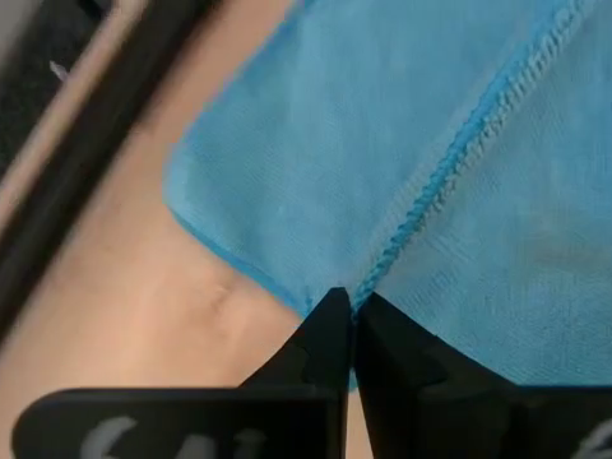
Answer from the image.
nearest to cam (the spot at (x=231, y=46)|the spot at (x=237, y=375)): the spot at (x=237, y=375)
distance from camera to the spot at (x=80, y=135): 0.186 metres
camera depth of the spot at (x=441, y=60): 0.184 metres
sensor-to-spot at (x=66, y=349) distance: 0.186 metres
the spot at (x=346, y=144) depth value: 0.188 metres
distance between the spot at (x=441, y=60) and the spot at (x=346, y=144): 0.057 metres
